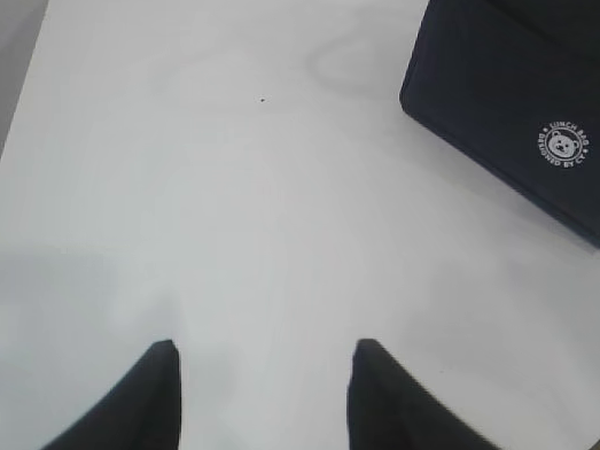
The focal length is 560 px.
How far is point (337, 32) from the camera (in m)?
0.55
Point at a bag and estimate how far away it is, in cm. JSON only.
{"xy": [514, 71], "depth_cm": 35.6}
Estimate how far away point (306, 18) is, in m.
0.57
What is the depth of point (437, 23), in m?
0.39
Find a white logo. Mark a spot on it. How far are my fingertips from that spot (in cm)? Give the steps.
Where the fingertips would meet: at (264, 380), depth ≈ 12.0 cm
White logo: at (563, 141), depth ≈ 35.4 cm
Ahead = object depth - fingertip depth = 35.4 - 12.0 = 23.4 cm
Right of the fingertips ≈ 19.0 cm
Down from the fingertips ≈ -8.8 cm
Distance = sqrt(ahead^2 + right^2 + down^2) = sqrt(23.4^2 + 19.0^2 + (-8.8)^2) = 31.4 cm
